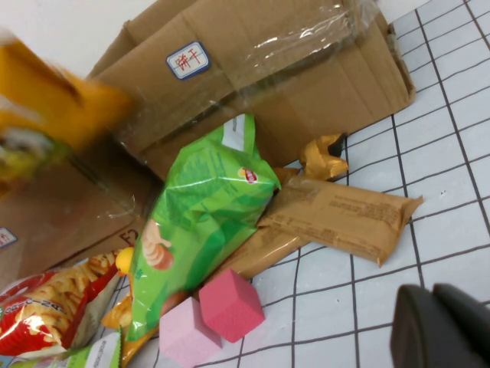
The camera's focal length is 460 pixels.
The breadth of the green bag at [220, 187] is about 8.3 centimetres.
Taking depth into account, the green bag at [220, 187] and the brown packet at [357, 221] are 10.8 centimetres apart.
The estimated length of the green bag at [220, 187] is 21.0 centimetres.
